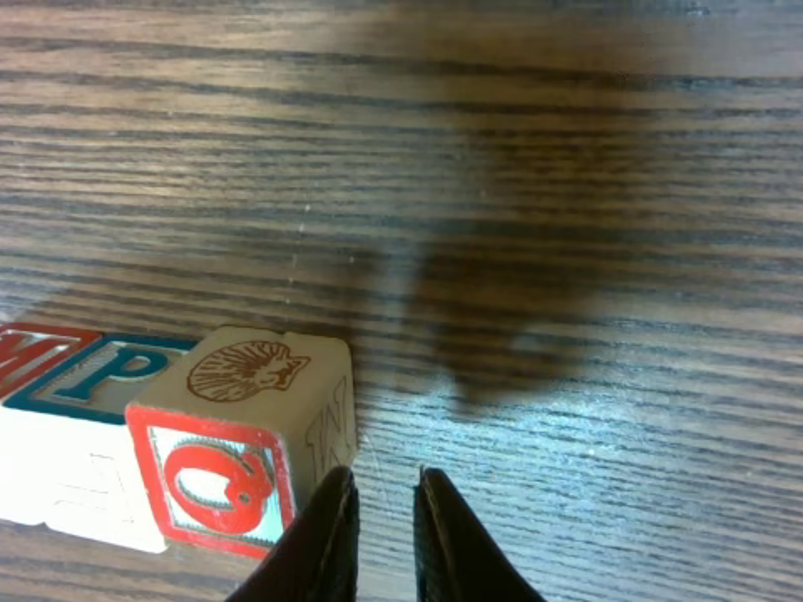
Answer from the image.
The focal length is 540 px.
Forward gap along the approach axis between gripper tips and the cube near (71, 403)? 10 mm
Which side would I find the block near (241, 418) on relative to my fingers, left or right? left
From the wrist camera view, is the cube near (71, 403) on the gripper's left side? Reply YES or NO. YES
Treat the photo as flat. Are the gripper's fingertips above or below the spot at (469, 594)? above
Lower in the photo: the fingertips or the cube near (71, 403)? the fingertips
